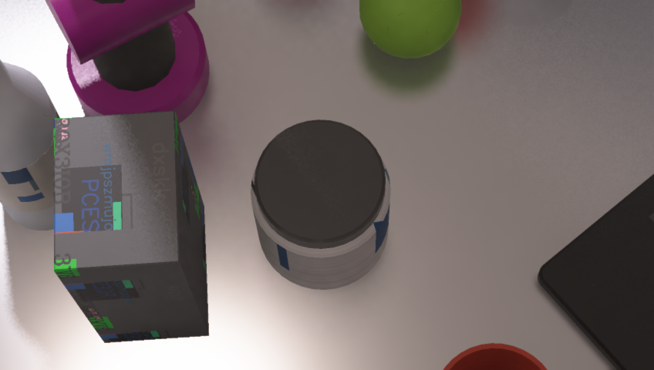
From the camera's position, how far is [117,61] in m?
0.933

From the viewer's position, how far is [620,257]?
95.7 cm

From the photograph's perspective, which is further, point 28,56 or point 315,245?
point 28,56

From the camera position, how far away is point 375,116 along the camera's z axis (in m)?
1.006

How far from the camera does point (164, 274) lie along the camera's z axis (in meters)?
0.816

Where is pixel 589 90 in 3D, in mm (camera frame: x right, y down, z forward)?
(180, -65, 1009)

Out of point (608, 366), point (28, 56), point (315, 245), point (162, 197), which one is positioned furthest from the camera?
point (28, 56)

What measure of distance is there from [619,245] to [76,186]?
14.26 inches

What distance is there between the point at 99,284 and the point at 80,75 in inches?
8.08

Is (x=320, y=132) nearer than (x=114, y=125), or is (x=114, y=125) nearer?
(x=114, y=125)

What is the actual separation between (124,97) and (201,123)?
0.195 ft

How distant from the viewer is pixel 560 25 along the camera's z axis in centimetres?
102.6

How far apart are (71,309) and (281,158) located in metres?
0.186

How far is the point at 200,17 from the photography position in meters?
1.034

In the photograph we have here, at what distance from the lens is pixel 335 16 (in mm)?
1032

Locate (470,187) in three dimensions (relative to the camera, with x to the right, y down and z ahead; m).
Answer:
(0.096, 0.002, 0.988)

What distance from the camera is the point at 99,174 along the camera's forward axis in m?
0.815
